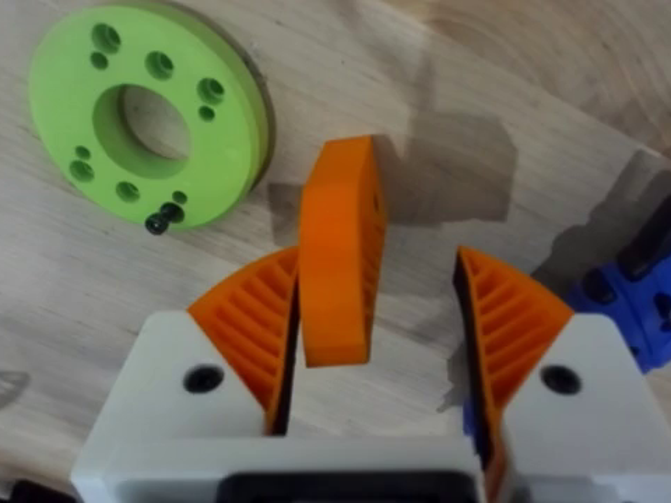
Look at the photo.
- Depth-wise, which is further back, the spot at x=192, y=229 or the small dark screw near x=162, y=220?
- The spot at x=192, y=229.
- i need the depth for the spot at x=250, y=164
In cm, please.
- 19.9 cm.
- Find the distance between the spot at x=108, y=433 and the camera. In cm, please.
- 10.9 cm.
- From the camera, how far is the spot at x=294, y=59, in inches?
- 7.6 in.
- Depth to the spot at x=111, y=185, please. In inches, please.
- 8.4 in.
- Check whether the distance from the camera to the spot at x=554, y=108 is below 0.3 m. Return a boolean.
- True
